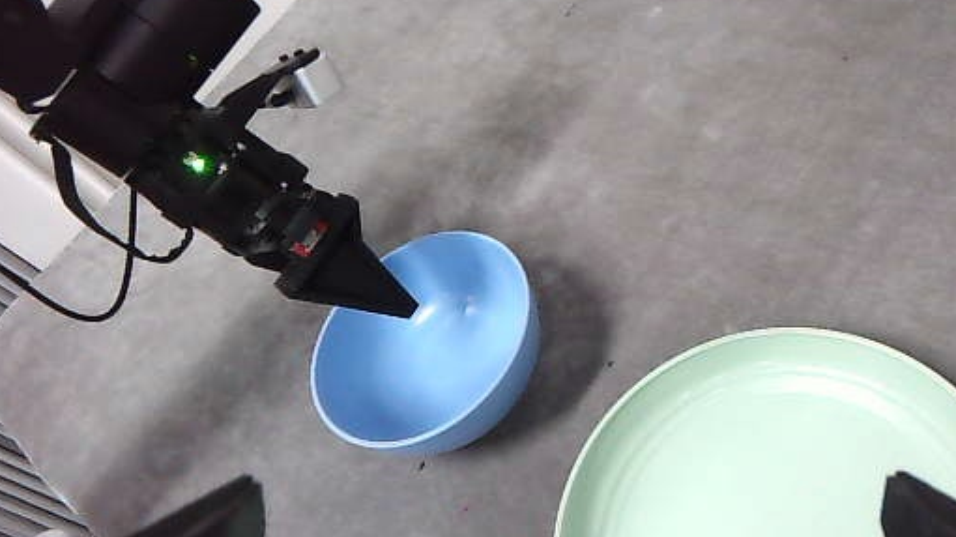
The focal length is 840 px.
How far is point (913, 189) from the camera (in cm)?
44.9
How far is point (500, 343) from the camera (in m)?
0.478
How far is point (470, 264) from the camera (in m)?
0.493
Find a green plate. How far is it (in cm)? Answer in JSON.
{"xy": [790, 536], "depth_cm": 37.4}
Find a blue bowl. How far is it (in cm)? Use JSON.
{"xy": [438, 358], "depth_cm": 49.6}
